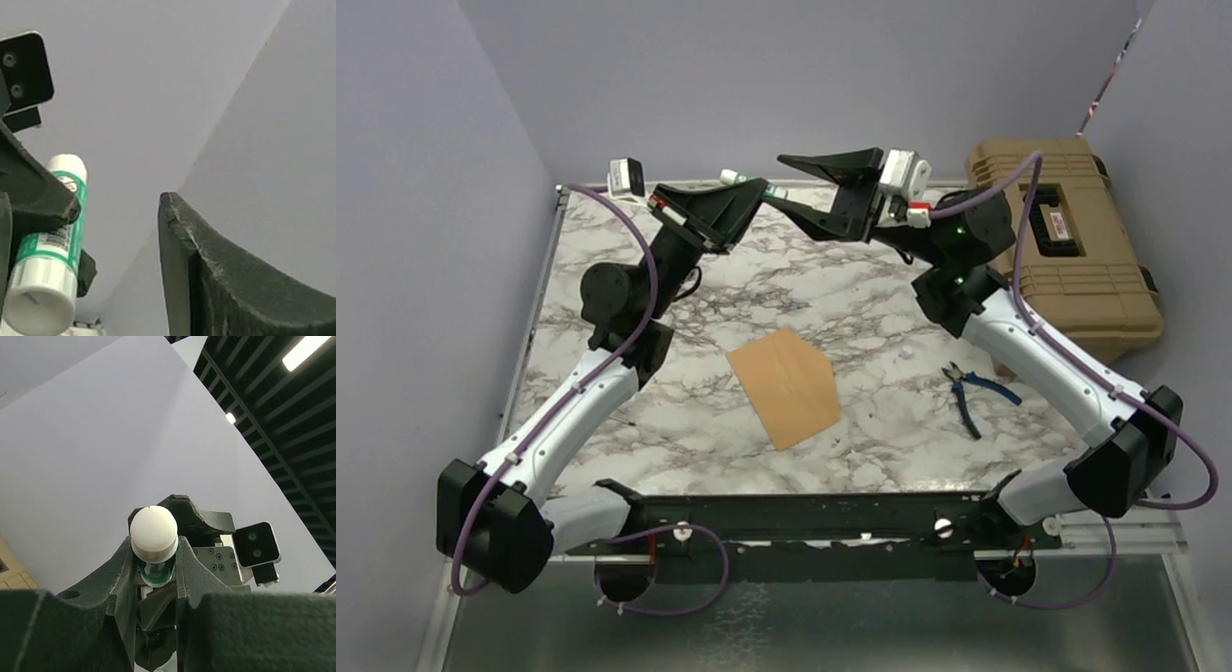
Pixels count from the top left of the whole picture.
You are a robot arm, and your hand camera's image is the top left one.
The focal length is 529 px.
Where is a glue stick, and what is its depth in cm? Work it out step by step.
Pixel: (50, 246)
Edges: (20, 242), (81, 249)
Size in the image = sqrt((81 - 20)^2 + (249 - 242)^2) = 61 px
Actual size: about 1.9 cm
Depth = focal length * actual size / size in the image = 529 * 1.9 / 61 = 16.5 cm
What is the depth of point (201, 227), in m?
0.114
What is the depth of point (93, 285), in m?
0.956
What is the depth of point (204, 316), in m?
0.079
